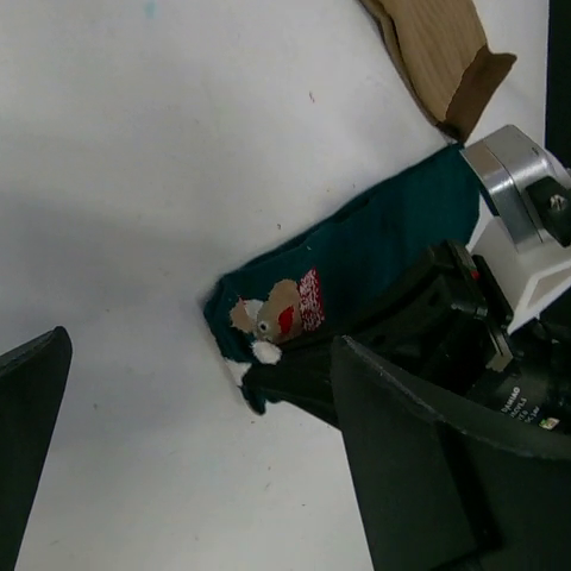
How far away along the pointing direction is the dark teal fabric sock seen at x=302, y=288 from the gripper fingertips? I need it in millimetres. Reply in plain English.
The dark teal fabric sock seen at x=302, y=288 lies ahead of the gripper tips, along the gripper axis, by 94mm.
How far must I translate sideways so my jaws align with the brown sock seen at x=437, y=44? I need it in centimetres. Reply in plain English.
Lining my fingers up with the brown sock seen at x=437, y=44 takes a sideways move of 14.4cm right.
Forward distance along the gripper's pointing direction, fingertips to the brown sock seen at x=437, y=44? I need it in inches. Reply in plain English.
The remaining forward travel before the fingers are even with the brown sock seen at x=437, y=44 is 9.1in.
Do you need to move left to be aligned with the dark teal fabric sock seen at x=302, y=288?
No.
